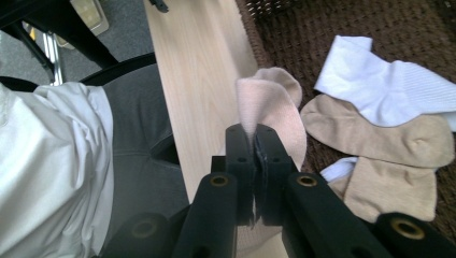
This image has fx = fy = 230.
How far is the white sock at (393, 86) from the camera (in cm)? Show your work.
Actual size ~ 8.7 cm
Endpoints: (374, 124), (406, 62)
Apparent size = sqrt((406 - 374)**2 + (124 - 62)**2) = 70 px
Distance = focal length * actual size / apparent size = 230 * 8.7 / 70 = 28.6 cm
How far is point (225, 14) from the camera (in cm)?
38.5
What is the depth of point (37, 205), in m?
0.349
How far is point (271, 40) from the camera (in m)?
0.349
